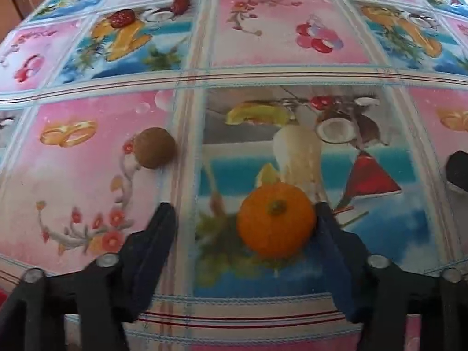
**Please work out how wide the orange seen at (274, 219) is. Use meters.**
~0.031 meters

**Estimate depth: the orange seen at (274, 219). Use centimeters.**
~9.8 centimeters

